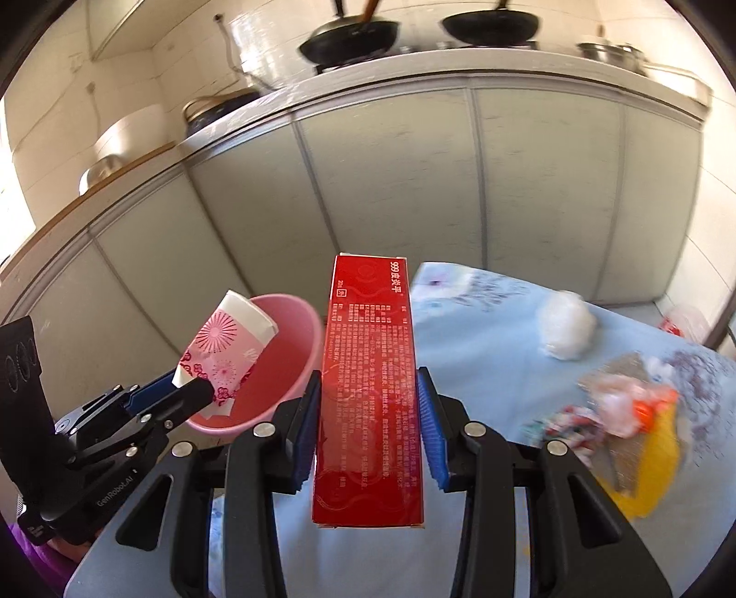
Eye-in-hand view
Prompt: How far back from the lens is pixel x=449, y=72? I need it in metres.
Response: 0.412

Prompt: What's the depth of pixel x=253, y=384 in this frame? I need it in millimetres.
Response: 455

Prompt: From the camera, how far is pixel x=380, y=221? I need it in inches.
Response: 27.3

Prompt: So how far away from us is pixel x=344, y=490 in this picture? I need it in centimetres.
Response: 8.5

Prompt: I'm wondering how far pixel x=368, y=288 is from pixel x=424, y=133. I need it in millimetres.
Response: 533

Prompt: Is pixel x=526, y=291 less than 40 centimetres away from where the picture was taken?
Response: Yep

